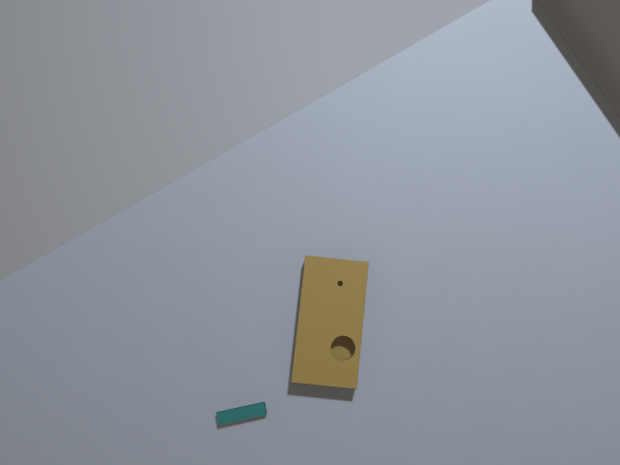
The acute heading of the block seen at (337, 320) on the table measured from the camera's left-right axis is 84 degrees.
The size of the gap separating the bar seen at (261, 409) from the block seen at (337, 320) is 4 centimeters.
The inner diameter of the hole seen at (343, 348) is 3 centimeters.
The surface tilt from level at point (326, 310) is 0 degrees.
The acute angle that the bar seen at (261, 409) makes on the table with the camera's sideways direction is 11 degrees.
